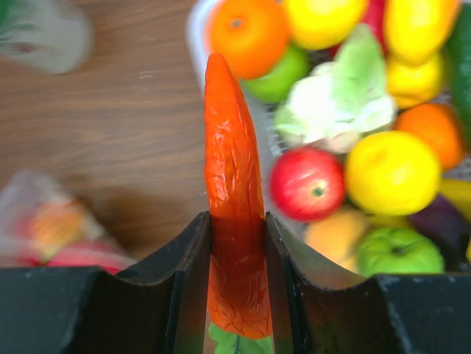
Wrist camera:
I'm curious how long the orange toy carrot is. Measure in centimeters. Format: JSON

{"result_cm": 13.9}

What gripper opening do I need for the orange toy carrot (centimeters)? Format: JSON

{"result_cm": 2.7}

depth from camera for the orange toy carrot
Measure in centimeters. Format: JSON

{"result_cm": 13.6}

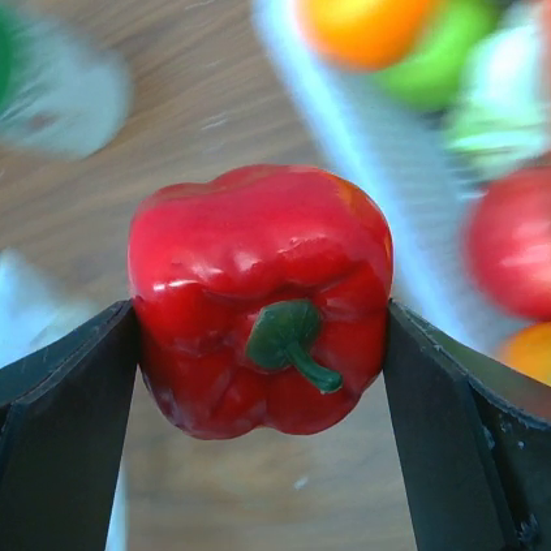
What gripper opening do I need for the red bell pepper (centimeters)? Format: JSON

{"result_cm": 6.5}

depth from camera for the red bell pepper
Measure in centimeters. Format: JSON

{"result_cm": 12.2}

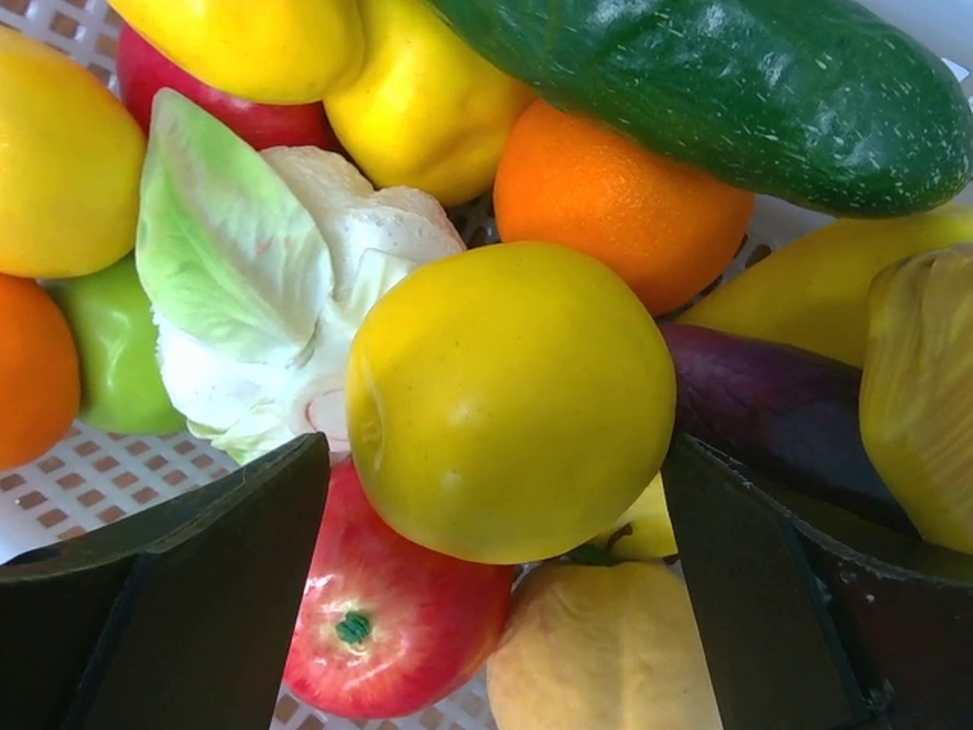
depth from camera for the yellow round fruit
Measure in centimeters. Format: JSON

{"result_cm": 11.4}

